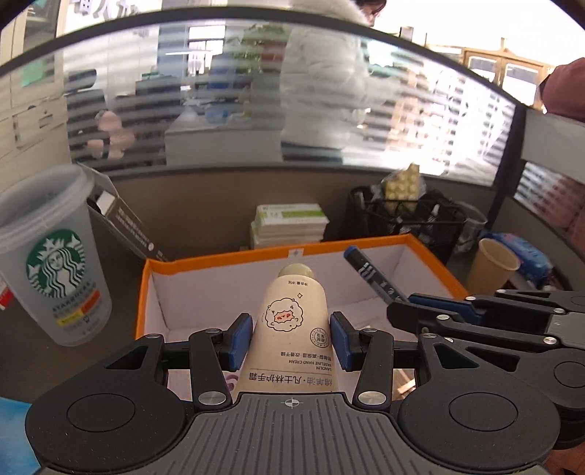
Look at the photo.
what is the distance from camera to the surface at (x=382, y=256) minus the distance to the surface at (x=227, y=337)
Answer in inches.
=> 8.1
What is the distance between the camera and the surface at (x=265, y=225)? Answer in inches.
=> 14.4
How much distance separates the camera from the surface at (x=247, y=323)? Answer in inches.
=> 4.9
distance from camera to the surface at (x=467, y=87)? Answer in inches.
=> 13.7
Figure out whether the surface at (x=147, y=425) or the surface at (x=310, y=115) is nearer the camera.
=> surface at (x=147, y=425)
